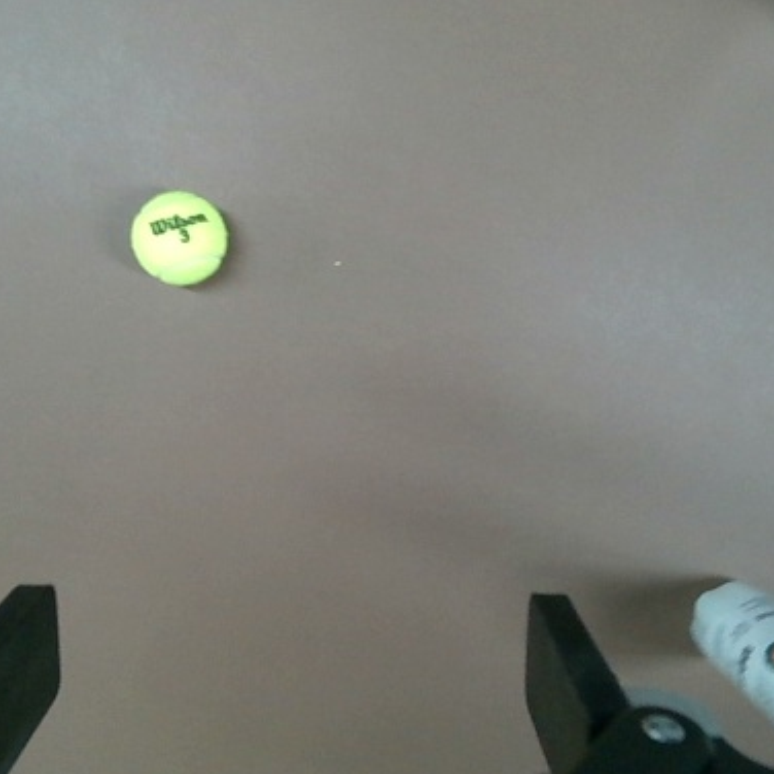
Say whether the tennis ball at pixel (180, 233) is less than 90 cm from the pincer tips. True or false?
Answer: true
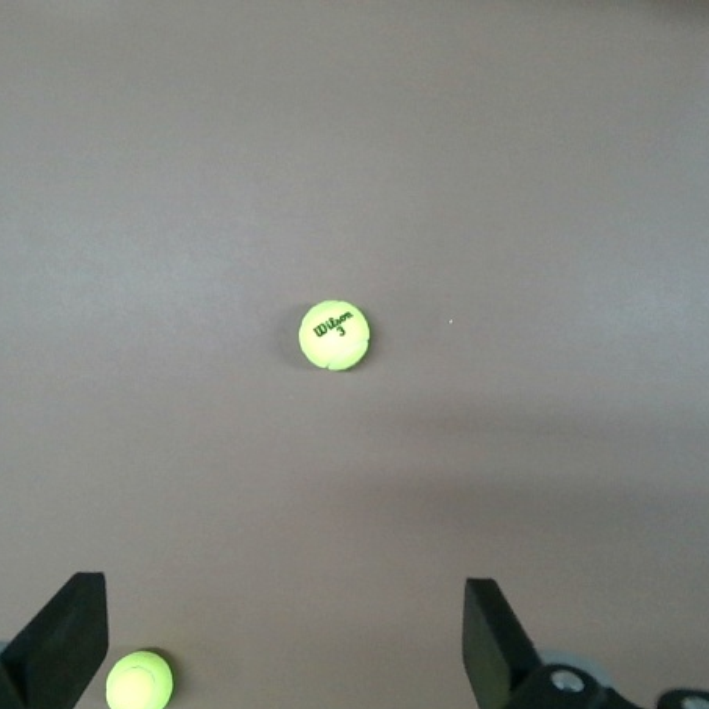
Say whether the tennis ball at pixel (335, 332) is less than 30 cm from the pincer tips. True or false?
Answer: false
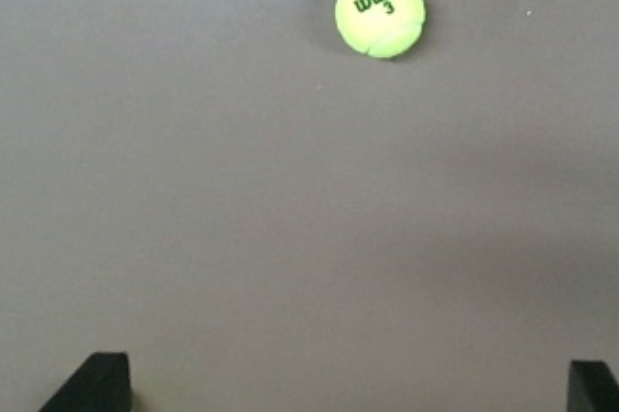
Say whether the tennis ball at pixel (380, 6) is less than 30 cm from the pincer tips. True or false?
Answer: false
